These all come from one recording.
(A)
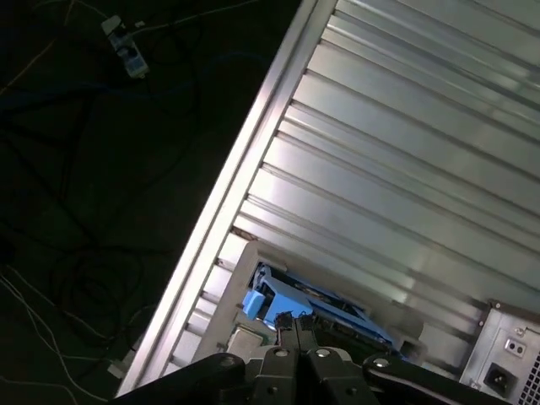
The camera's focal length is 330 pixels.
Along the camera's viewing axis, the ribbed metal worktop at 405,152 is 380 millimeters out.
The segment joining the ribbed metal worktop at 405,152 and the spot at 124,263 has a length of 1075 millimeters.
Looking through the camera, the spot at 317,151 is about 378 millimeters away.
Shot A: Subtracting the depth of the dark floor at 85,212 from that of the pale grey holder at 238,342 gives -827 millimeters.
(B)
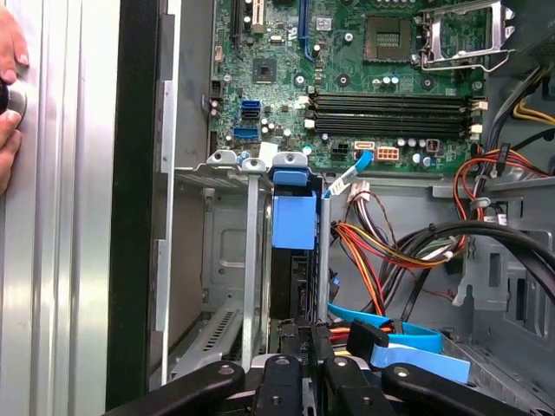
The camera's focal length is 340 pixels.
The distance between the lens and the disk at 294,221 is 171 millimeters.
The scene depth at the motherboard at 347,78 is 307 millimeters.
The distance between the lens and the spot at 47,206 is 339 millimeters.
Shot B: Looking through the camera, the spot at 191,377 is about 102 millimeters away.
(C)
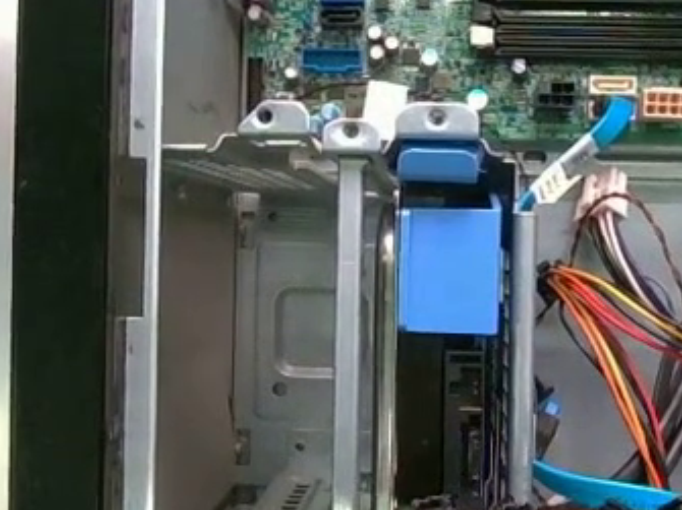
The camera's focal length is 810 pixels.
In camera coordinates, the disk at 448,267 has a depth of 167 millimeters.
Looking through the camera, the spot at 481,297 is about 166 millimeters away.
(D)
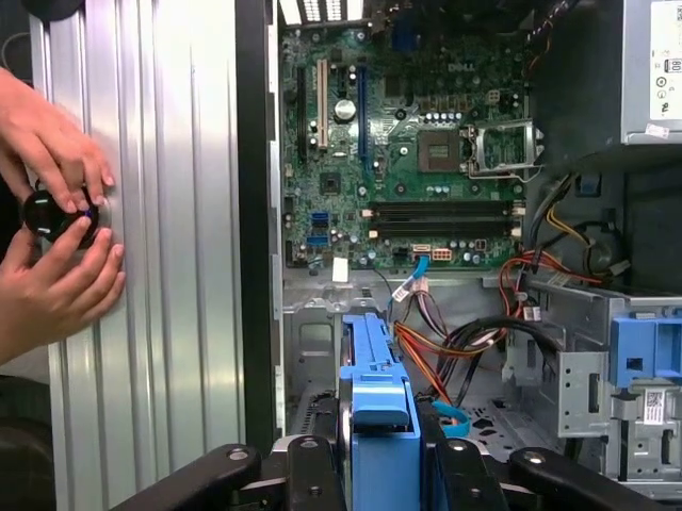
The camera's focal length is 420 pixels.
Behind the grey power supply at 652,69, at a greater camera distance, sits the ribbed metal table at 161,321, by 180 millimeters.
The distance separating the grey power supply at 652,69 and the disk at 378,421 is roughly 306 millimeters.
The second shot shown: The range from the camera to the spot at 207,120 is 312 millimeters.
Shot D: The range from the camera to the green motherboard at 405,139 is 426 millimeters.
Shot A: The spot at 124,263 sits 1177 millimeters from the camera.
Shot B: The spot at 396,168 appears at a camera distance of 308 millimeters.
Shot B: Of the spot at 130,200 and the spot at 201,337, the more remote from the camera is the spot at 201,337.
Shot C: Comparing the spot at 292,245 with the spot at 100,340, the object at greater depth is the spot at 292,245.
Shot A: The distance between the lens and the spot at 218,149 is 1193 millimeters.
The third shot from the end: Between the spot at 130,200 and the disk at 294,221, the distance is 78 millimeters.
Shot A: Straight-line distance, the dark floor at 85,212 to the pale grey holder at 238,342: 1041 millimeters.
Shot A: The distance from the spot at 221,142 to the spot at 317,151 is 864 millimeters.
